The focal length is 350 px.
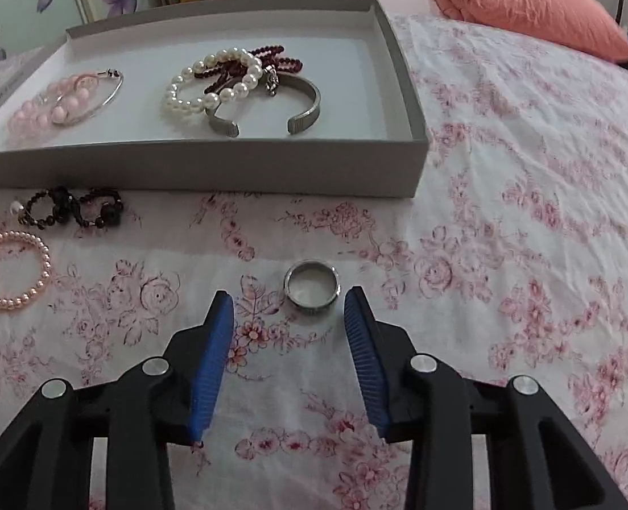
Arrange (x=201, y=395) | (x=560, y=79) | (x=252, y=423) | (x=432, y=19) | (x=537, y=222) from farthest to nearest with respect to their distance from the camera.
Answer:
(x=432, y=19)
(x=560, y=79)
(x=537, y=222)
(x=252, y=423)
(x=201, y=395)

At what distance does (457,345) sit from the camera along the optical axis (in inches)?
4.79

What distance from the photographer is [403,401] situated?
0.073 meters

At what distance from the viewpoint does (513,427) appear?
0.198 ft

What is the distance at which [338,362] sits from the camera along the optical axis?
4.73 inches

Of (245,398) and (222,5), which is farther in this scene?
(222,5)

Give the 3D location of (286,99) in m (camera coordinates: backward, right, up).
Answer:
(-0.198, -0.016, 0.094)

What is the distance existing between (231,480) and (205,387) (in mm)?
47

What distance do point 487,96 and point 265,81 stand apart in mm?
156

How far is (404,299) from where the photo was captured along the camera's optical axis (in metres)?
0.133

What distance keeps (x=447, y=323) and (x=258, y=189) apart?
99mm

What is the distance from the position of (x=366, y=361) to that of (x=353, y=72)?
19.9 cm

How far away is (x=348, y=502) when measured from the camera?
9.3 cm

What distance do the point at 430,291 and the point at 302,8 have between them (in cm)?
25.8

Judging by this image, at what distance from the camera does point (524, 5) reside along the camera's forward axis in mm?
717

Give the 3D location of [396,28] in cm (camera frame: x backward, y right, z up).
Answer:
(-27.1, 8.2, 20.7)

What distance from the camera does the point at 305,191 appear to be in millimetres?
156

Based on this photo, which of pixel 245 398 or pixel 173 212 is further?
pixel 173 212

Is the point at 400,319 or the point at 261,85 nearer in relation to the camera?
the point at 400,319

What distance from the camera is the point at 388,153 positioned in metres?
0.134

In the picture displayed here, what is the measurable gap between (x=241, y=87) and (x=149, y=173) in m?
0.075

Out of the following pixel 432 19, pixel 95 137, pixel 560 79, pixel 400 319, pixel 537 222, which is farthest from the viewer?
pixel 432 19

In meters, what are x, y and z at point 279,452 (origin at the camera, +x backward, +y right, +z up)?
(-0.103, -0.010, -0.066)
